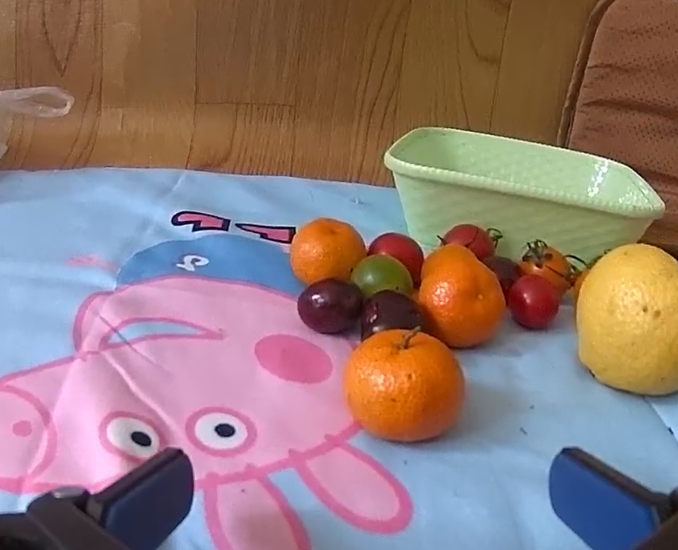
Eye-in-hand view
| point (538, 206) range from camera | 32.1cm. |
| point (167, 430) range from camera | 19.4cm. |
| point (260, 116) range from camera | 52.0cm. |
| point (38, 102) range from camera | 45.1cm. |
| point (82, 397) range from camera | 20.0cm. |
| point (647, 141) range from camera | 52.2cm. |
